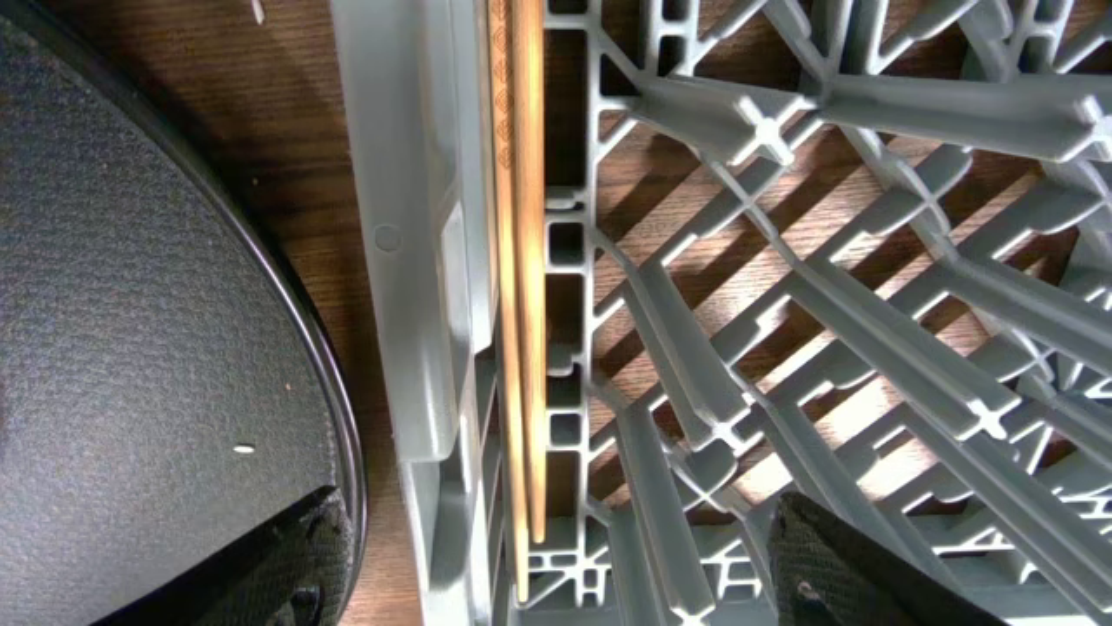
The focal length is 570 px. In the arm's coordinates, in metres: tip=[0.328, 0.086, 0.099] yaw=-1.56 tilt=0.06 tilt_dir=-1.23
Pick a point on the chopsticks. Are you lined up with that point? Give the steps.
Chopsticks: pixel (518, 261)
Where the gripper would land: (537, 322)
Error right in the picture ≈ -0.005 m
Error up in the picture ≈ 0.019 m
Picture right, in the arm's axes = (cos(yaw), sin(yaw)) = (cos(-1.56), sin(-1.56)) = (0.011, -1.000)
Picture up, in the arm's axes = (-sin(yaw), cos(yaw)) = (1.000, 0.011)
Move = error right × picture right + error up × picture up = -0.005 × (0.011, -1.000) + 0.019 × (1.000, 0.011) = (0.019, 0.005) m
Goal = tip + move = (0.328, 0.086) + (0.019, 0.005) = (0.347, 0.091) m
Length of the move = √(0.019² + 0.005²) = 0.01965 m
Lined up (within 0.02 m)? 0.01965 < 0.02, so yes
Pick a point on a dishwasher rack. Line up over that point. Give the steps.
Dishwasher rack: pixel (417, 261)
Where the gripper would land: (537, 322)
Error right in the picture ≈ -0.019 m
Error up in the picture ≈ 0.044 m
Picture right, in the arm's axes = (cos(yaw), sin(yaw)) = (cos(-1.56), sin(-1.56)) = (0.011, -1.000)
Picture up, in the arm's axes = (-sin(yaw), cos(yaw)) = (1.000, 0.011)
Move = error right × picture right + error up × picture up = -0.019 × (0.011, -1.000) + 0.044 × (1.000, 0.011) = (0.044, 0.019) m
Goal = tip + move = (0.328, 0.086) + (0.044, 0.019) = (0.372, 0.105) m
Length of the move = √(0.044² + 0.019²) = 0.048 m
Lined up to begin with (within 0.02 m)? 0.048 ≥ 0.02, so no
